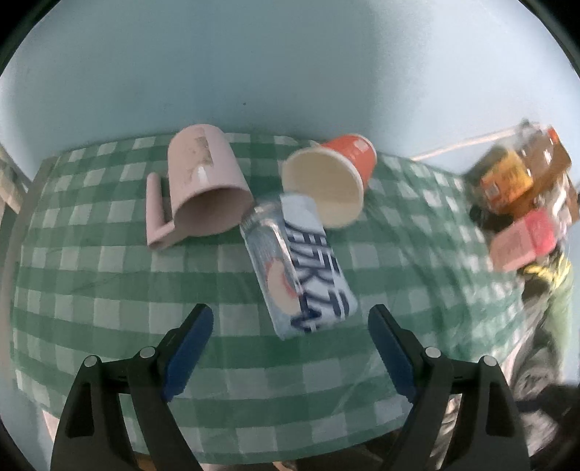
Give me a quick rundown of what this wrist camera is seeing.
A pink mug, an orange-and-white cup and a blue-grey can or bottle-like item with white lettering sit close together on a green checked cloth. Two black gripper fingers come in from the bottom of the frame. There's a clutter of colourful items off to the right, and a plain pale blue-grey surface behind the table.
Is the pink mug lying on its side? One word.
Yes
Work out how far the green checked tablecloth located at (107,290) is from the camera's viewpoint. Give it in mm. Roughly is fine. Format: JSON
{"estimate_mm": 164}
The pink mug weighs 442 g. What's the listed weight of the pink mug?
442 g
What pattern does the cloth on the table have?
It has a green and pale checked pattern.
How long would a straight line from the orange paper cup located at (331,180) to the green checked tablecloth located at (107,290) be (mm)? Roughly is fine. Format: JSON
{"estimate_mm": 245}
